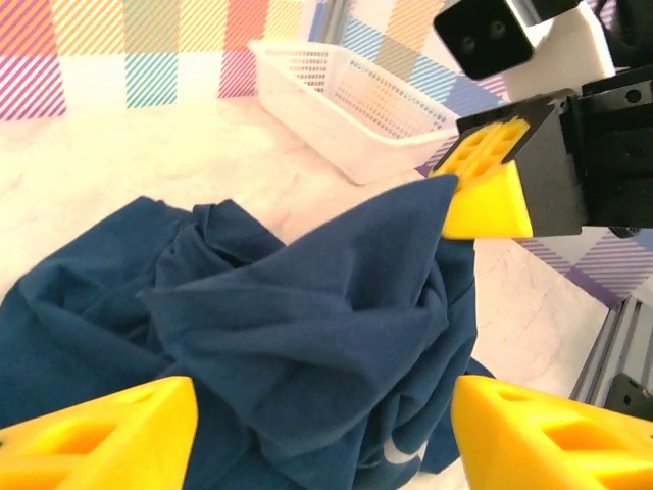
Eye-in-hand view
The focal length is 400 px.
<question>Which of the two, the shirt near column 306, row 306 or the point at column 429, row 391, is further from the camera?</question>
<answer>point at column 429, row 391</answer>
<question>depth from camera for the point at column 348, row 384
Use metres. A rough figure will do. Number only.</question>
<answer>0.18</answer>
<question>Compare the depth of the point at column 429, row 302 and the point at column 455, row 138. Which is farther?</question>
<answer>point at column 455, row 138</answer>
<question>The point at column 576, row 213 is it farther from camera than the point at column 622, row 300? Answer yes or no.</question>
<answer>No</answer>
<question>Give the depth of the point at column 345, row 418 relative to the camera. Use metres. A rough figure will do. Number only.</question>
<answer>0.18</answer>
